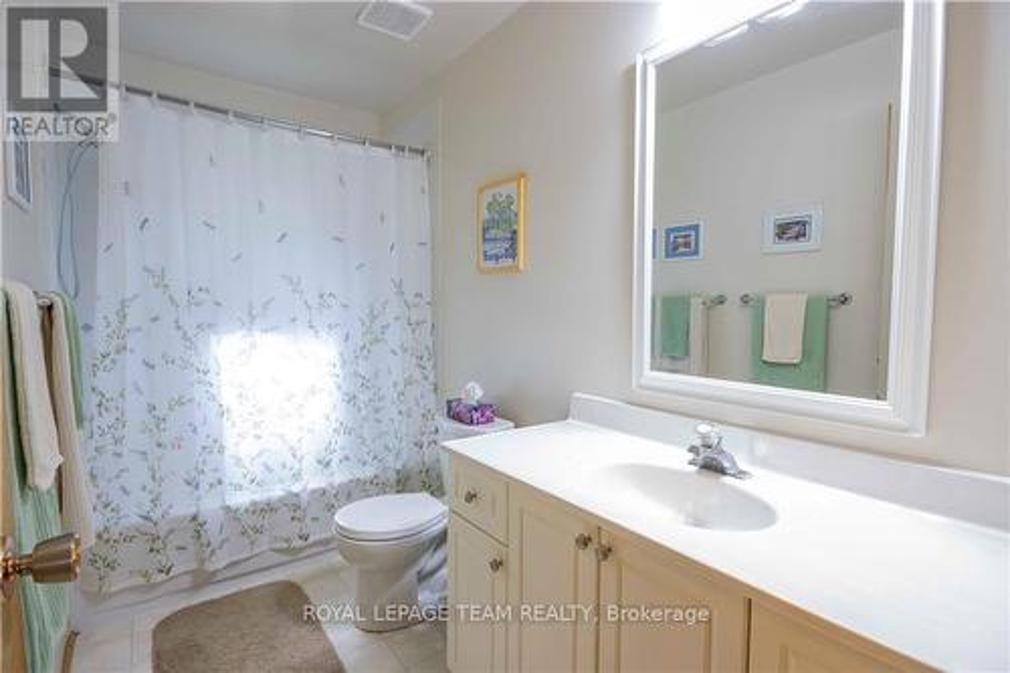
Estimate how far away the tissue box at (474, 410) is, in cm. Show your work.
Edges: (446, 409), (496, 416)
Physical size ≈ 20.4 cm
Size in the image = √((496 - 446)² + (416 - 409)²) = 50 px
Focal length ≈ 500 px
Distance = focal length · physical size / size in the image = 500 · 20.4 / 50 = 204.0 cm
